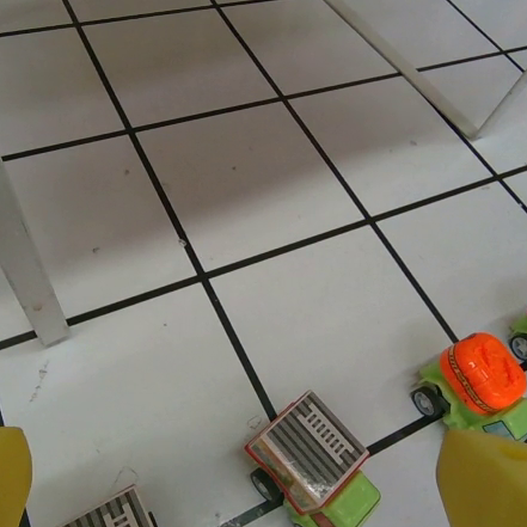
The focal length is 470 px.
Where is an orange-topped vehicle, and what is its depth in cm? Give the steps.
Pixel: (475, 385)
Opposite edges: (447, 424), (520, 366)
Apparent size = √((520 − 447)² + (424 − 366)²) = 93 px
Physical size ≈ 3.7 cm
Distance from the camera = focal length × physical size ÷ apparent size = 470 × 3.7 ÷ 93 = 18.7 cm
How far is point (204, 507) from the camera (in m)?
0.175
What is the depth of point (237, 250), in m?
0.234
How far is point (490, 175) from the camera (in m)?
0.290
